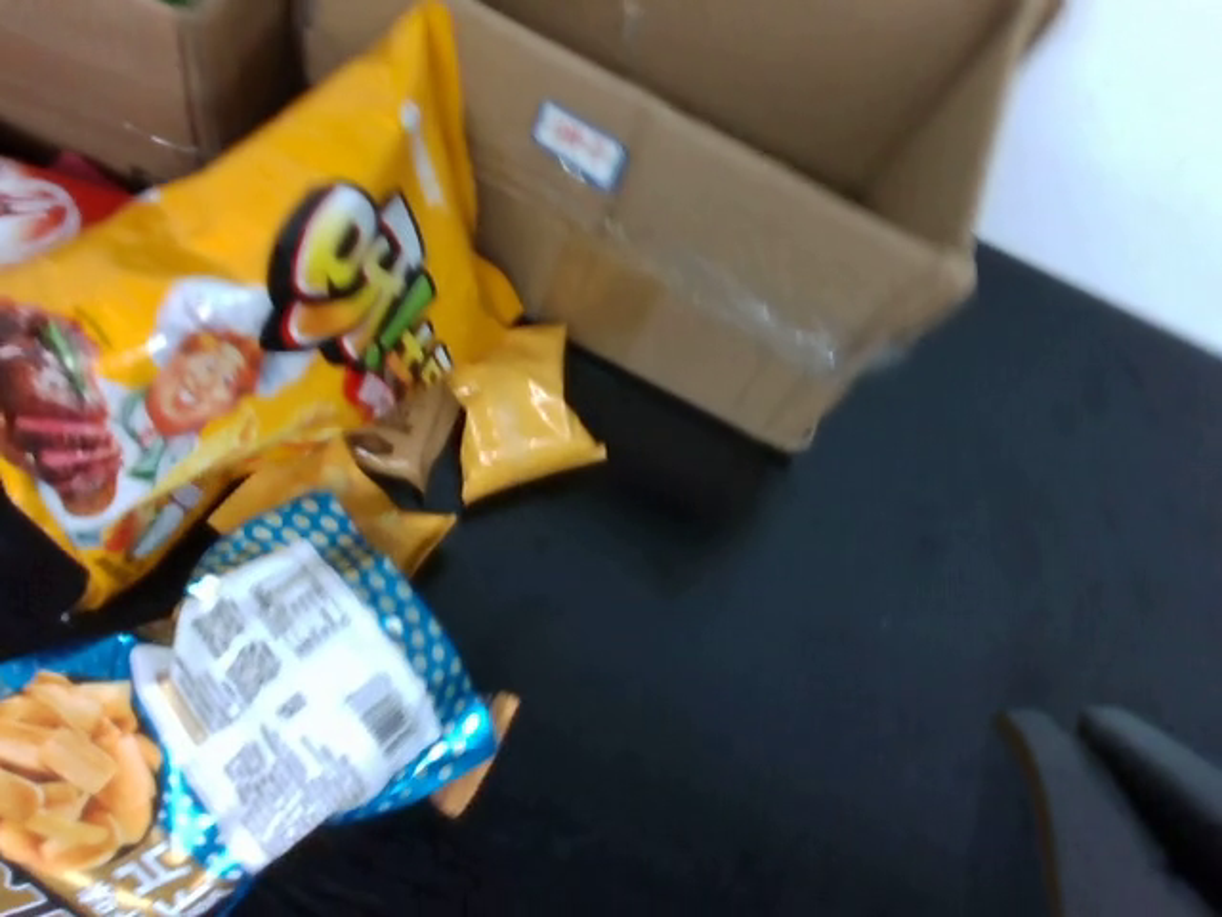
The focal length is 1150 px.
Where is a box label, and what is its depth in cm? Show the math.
Location: (581, 142)
Edge pixels: (534, 121), (624, 175)
Apparent span = √((624 − 534)² + (175 − 121)²) = 105 px
True span ≈ 4.2 cm
Depth = focal length × true span ÷ apparent span = 1150 × 4.2 ÷ 105 = 46.0 cm
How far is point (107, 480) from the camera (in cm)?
43.0
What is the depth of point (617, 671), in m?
0.540
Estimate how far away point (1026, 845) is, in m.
0.103
